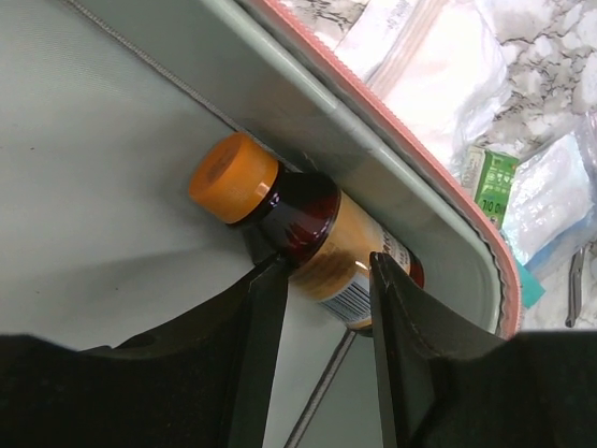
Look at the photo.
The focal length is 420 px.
Q: how far are the fingertips from the medicine kit located at (97, 161)?
My estimate: 0.088 m.
